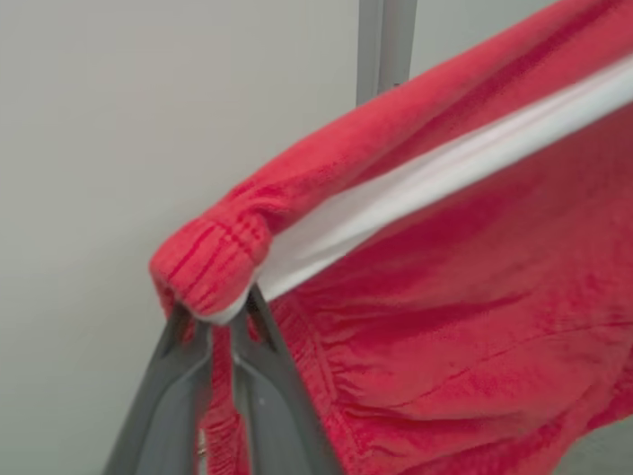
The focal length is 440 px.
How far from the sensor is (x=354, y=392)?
181 millimetres

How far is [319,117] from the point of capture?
0.395m

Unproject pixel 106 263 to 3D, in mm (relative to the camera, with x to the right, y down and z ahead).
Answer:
(-173, 23, 344)

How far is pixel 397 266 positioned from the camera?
6.92 inches

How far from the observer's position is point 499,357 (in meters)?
0.213

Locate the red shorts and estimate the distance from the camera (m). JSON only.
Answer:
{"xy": [462, 307], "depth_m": 0.205}

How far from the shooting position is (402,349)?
7.59 inches

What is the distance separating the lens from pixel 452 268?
0.627ft

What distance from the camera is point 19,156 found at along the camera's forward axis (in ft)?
0.855

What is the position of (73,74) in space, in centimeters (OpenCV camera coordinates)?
(-15.4, -10.4, 25.6)

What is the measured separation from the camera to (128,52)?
0.270 metres

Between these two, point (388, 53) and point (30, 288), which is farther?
point (388, 53)

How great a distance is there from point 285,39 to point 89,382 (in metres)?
0.359

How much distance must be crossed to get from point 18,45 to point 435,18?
0.346 meters

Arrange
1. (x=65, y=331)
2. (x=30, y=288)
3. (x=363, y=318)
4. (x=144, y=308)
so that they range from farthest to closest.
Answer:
(x=144, y=308) → (x=65, y=331) → (x=30, y=288) → (x=363, y=318)

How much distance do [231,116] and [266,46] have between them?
0.058m

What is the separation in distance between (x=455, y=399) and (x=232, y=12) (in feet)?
0.889

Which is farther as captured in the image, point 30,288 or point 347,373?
point 30,288
